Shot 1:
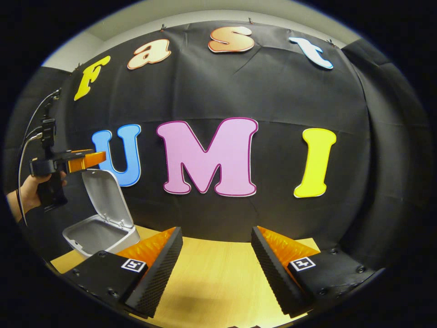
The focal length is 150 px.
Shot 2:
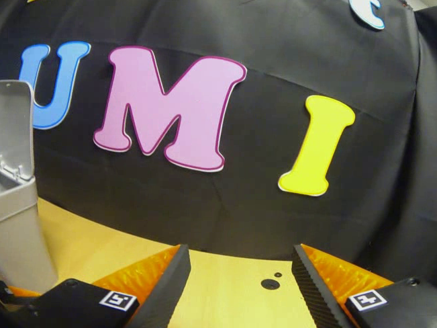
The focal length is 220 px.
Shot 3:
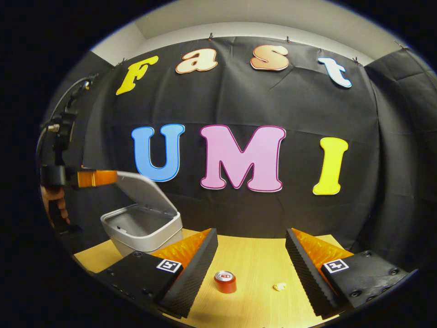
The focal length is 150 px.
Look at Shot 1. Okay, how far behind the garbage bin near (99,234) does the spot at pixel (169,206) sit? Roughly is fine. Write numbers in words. Twenty-six centimetres
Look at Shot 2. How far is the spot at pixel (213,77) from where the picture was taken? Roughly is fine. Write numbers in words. Forty-seven centimetres
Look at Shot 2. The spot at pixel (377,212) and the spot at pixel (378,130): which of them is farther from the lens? The spot at pixel (377,212)
